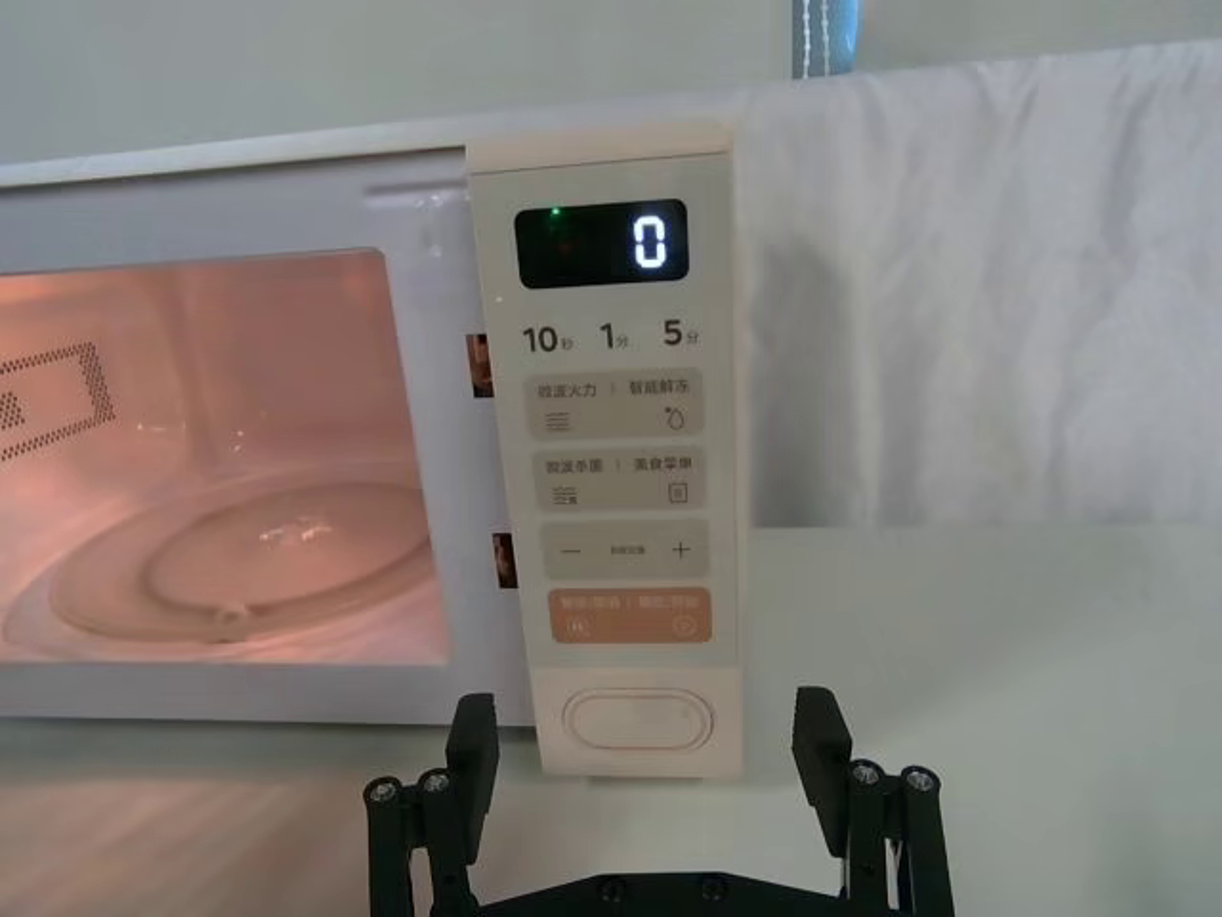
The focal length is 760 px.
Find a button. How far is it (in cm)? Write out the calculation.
Location: (604, 717)
Edge pixels: (564, 719), (711, 719)
Size in pixels = 711 - 564 = 147 px
Real size ≈ 5.6 cm
Distance = focal length × real size / size in pixels = 760 × 5.6 / 147 = 29.0 cm
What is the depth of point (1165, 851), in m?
0.268
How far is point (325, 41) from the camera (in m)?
0.732
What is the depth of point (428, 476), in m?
0.263
